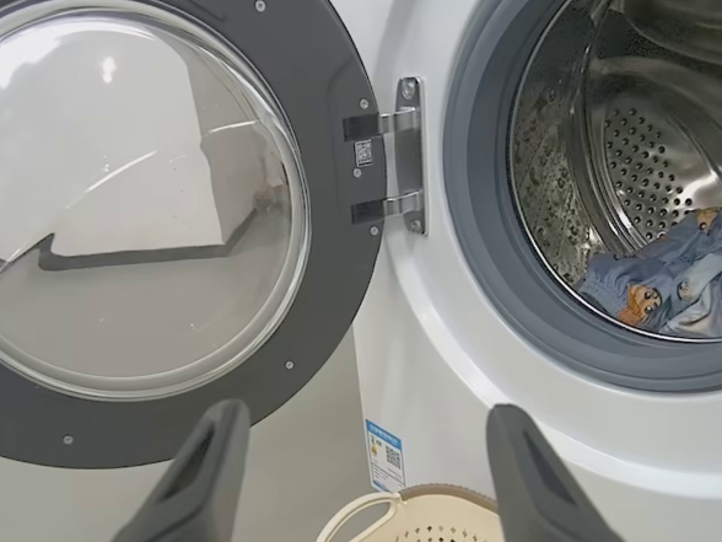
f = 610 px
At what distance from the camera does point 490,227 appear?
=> approx. 54.0 centimetres
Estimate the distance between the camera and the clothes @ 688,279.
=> approx. 54.4 centimetres
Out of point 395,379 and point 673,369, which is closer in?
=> point 673,369
